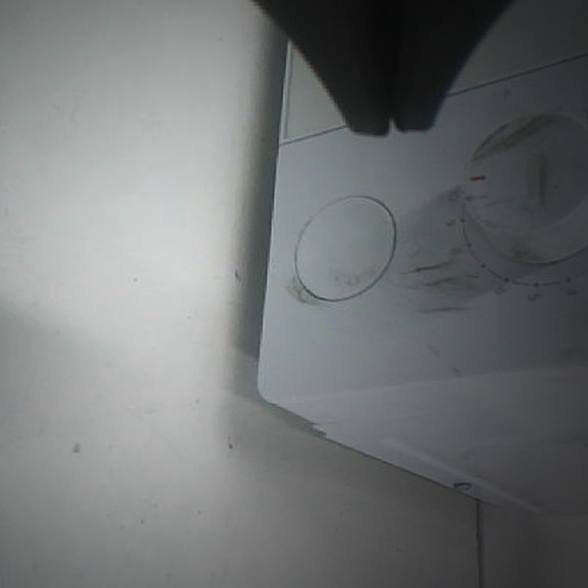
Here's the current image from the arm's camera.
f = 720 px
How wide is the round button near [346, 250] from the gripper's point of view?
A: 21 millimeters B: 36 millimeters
B
